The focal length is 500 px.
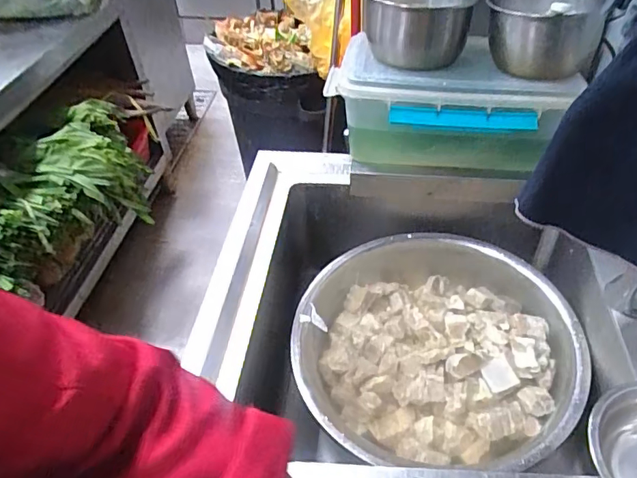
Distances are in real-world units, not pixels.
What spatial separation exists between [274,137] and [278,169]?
1.533 ft

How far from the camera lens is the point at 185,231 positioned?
223.1cm

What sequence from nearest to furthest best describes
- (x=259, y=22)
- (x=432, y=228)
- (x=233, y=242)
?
(x=432, y=228), (x=233, y=242), (x=259, y=22)

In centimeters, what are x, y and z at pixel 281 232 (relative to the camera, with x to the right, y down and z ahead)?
(-7.2, -1.3, 106.7)

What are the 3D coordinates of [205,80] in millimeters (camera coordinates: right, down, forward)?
(-589, -849, 2792)

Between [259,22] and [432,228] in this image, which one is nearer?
[432,228]

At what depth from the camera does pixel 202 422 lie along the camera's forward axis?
0.33 metres

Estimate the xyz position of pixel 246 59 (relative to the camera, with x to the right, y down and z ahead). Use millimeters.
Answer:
(-189, -488, 1408)

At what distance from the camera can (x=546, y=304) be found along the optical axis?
2.726ft

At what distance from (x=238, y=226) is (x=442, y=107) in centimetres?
51.0

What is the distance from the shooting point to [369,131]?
0.90 m

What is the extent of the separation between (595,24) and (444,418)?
68.2 centimetres

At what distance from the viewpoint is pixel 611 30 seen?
92.9 cm

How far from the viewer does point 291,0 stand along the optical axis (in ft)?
3.91

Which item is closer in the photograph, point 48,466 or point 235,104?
point 48,466

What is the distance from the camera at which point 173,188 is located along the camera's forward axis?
224.7 cm

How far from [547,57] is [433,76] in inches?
8.87

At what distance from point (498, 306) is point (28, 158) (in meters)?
1.21

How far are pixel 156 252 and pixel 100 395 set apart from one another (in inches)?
72.47

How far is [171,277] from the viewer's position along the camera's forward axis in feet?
6.54

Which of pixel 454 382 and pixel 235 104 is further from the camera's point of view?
pixel 235 104

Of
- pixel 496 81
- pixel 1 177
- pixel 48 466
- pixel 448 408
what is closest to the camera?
pixel 48 466

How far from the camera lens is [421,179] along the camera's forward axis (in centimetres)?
90.1
